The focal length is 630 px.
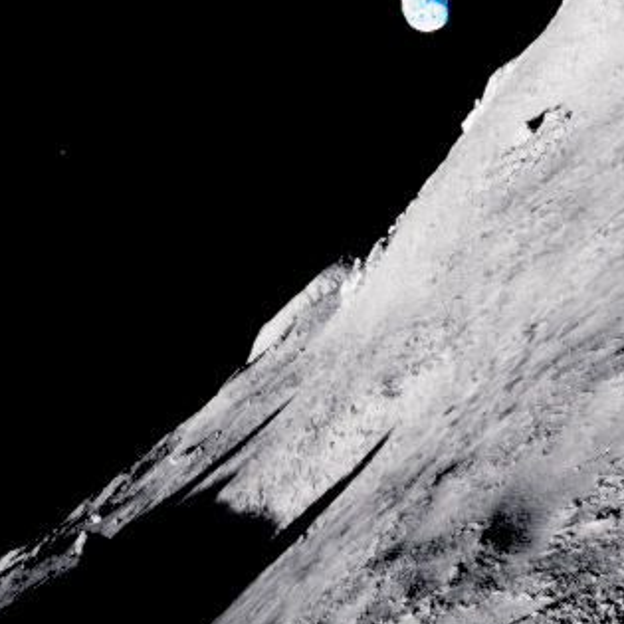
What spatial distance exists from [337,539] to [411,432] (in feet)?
46.0

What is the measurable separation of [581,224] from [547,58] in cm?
4448

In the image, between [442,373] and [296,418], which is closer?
[442,373]

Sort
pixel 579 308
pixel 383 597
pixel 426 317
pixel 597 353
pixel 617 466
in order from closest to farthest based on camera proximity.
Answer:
pixel 617 466, pixel 383 597, pixel 597 353, pixel 579 308, pixel 426 317

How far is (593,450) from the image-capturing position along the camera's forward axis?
4425mm

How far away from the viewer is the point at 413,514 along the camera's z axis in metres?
6.72

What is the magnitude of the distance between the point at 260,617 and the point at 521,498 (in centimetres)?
580

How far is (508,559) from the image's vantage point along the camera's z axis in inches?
148

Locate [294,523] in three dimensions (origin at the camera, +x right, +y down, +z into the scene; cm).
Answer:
(-91, 1086, 3102)

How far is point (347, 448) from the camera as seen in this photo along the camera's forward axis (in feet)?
119

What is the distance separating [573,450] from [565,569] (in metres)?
1.66

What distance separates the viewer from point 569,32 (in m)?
65.3

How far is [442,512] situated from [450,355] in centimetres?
2662

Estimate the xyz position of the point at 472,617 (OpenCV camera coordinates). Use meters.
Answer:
(0.88, 1.68, 3.36)

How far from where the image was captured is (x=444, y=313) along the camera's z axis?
1611 inches

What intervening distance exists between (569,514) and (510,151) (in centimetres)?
6151

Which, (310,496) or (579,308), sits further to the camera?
(310,496)

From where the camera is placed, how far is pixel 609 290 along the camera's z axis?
11.1m

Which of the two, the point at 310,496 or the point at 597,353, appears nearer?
the point at 597,353

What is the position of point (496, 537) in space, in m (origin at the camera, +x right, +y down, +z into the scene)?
(1.22, 1.53, 4.22)

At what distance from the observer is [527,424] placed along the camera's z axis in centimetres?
640

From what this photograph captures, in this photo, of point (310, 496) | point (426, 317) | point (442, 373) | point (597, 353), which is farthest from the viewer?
point (426, 317)
